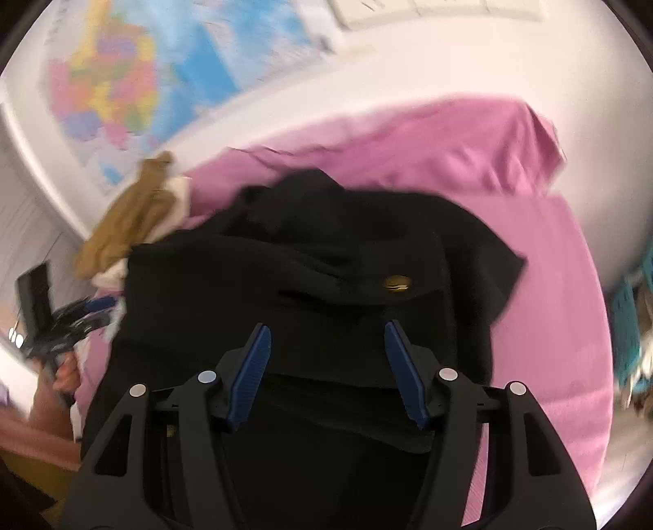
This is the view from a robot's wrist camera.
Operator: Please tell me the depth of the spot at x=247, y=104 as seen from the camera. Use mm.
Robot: 304 mm
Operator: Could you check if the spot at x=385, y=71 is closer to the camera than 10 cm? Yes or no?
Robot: No
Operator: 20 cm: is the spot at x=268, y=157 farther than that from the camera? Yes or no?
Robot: Yes
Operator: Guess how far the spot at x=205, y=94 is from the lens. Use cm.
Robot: 29.5 cm
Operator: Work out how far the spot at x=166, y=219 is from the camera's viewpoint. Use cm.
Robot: 37.3 cm
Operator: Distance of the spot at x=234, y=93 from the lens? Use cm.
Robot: 29.0 cm
